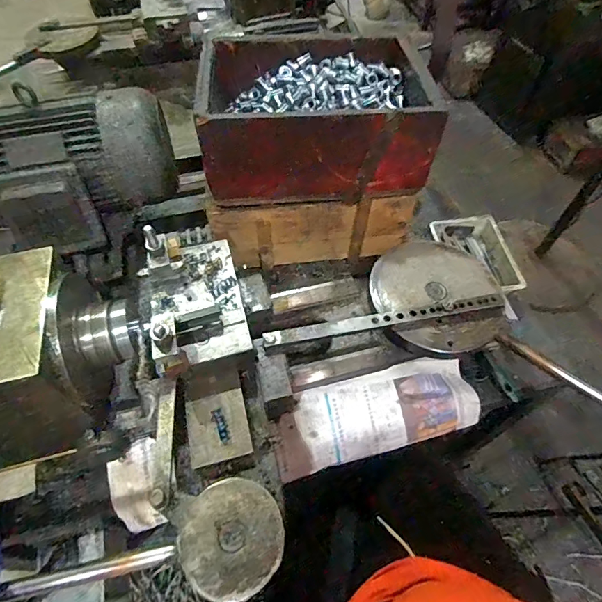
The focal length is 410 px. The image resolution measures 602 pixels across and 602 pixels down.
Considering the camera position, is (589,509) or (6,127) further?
(589,509)

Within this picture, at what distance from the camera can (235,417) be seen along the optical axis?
482 millimetres

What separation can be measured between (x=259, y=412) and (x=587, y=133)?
7.791ft

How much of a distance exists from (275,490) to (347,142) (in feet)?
1.487

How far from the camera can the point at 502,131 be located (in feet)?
7.901

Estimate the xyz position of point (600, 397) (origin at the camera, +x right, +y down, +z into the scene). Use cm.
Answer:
(37.0, 11.7, 52.6)

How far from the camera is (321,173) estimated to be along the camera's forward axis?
61.4 cm

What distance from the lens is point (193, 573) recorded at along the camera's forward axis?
39.8cm

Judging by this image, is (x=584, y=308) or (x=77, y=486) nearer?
(x=77, y=486)

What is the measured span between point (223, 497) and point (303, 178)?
1.435ft

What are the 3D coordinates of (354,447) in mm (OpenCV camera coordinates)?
(77, 211, 616)

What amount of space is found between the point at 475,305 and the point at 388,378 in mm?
166

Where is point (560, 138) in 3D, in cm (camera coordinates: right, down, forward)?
(137.9, -87.0, 216.0)

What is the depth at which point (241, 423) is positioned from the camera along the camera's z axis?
47.8 cm

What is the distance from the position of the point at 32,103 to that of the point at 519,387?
0.869m

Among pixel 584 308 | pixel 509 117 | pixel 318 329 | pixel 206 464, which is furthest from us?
pixel 509 117

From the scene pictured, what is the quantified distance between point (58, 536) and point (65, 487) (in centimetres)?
6.1

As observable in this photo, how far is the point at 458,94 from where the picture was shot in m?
2.511

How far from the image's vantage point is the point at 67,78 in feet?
3.627

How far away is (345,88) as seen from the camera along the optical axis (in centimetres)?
64.6

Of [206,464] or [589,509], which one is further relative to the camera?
[589,509]

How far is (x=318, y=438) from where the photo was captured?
0.610 meters

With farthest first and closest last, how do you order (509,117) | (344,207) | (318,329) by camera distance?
(509,117), (344,207), (318,329)
